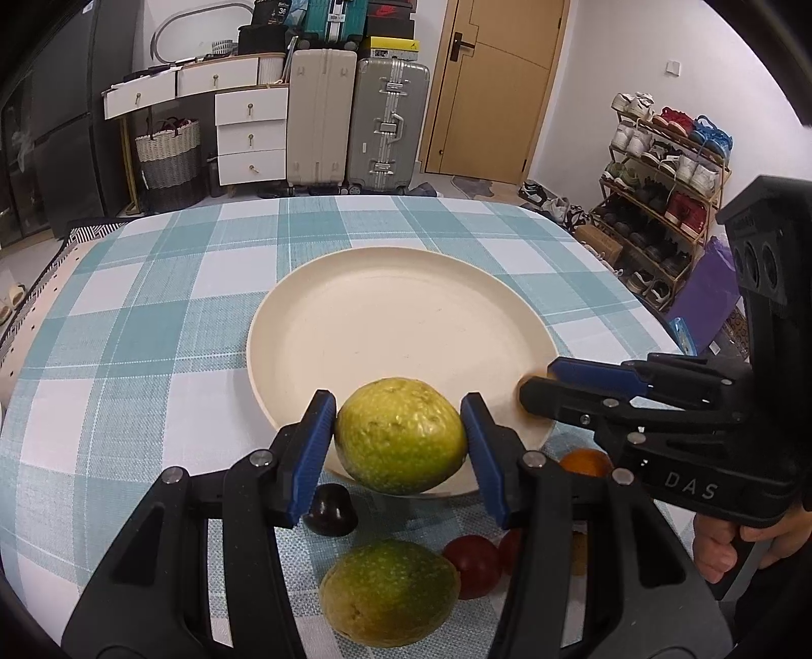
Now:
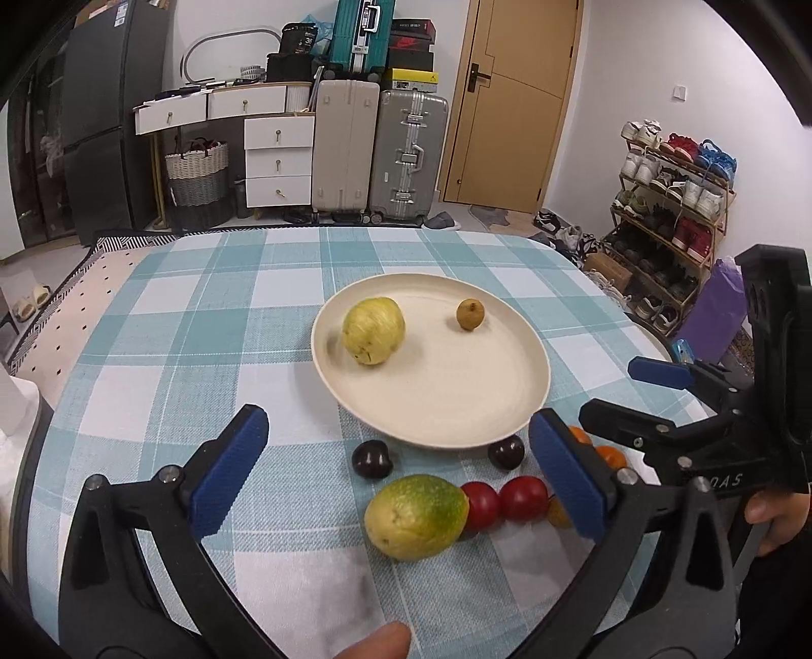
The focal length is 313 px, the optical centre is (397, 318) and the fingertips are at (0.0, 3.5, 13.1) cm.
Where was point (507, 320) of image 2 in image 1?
[502, 302]
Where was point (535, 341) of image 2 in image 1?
[538, 328]
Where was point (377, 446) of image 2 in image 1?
[334, 494]
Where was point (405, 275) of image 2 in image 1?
[375, 249]
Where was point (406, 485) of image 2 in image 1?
[369, 570]
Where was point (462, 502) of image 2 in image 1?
[448, 578]
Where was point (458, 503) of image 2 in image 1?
[442, 583]
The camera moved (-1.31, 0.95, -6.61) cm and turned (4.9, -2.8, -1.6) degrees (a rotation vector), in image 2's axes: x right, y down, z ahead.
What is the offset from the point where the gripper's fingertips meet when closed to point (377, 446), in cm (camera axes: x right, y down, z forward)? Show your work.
Match in image 1: (334, 494)
Lens distortion: too large to triangulate
Depth by eye ≈ 18.9 cm
Right of the camera ≈ -1.2 cm
Down from the camera ≈ 8.2 cm
Offset = (right, down, depth) - fingertips = (-1.2, 8.2, 18.9) - (0.0, 3.5, 13.1) = (-1.2, 4.7, 5.8) cm
If I closed now, would that point be between the fingertips? no
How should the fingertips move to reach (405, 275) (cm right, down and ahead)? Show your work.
Match in image 1: (375, 249)
Lens distortion: small
With the camera's turn undone = (375, 249) rotated by (-4.9, 2.8, 1.6) degrees = (392, 276)
Shift in x = 392 - 405 = -13 px
Pixels from centre = 392 - 397 = -5 px
Depth = (focal length × move right - pixels from centre × move ahead) / shift = (313 × (-1.31) - (-5) × (-6.61)) / (-13) = (-410.03 - 33.05) / (-13) = -443.08 / (-13) = 34.1 cm
Right of the camera = (x - centre x) × depth / focal length = (405 - 397) × 34.1 / 313 = 0.9 cm
Down from the camera = (y - centre y) × depth / focal length = (275 - 318) × 34.1 / 313 = -4.7 cm
Offset = (right, down, depth) - fingertips = (0.9, -4.7, 34.1) - (0.0, 3.5, 13.1) = (0.9, -8.2, 21.0) cm
If I closed now, would that point be between the fingertips? no
